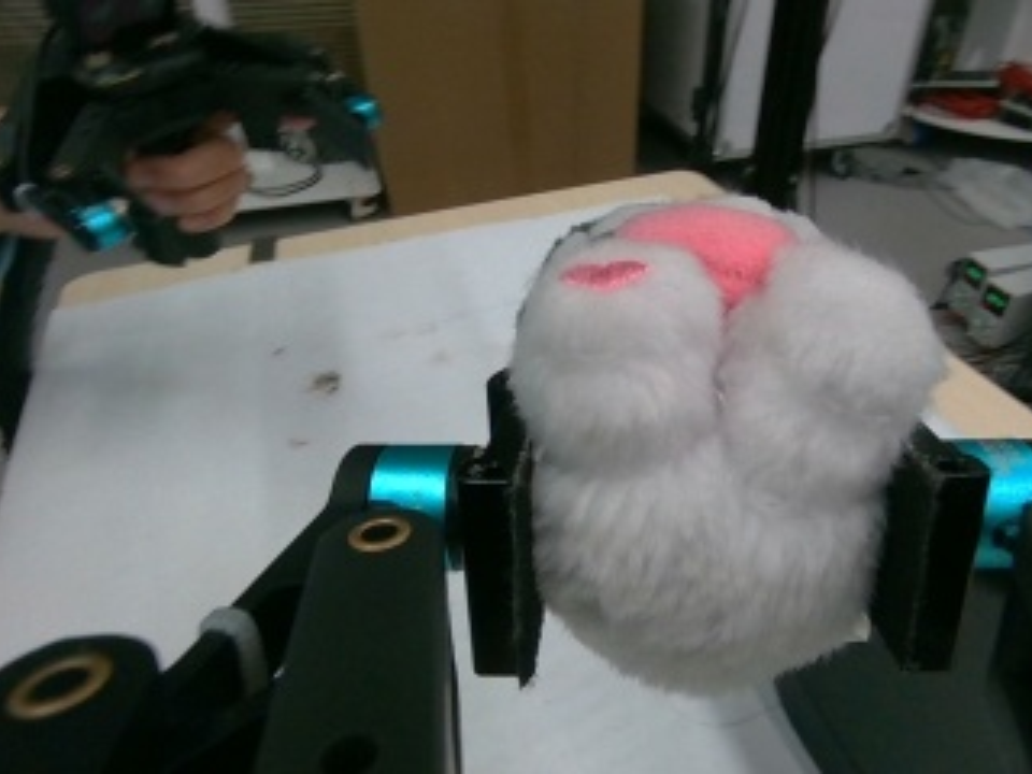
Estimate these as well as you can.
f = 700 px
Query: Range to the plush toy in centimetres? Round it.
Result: That's 8 centimeters.
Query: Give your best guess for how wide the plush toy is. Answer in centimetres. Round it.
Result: Something like 5 centimeters.
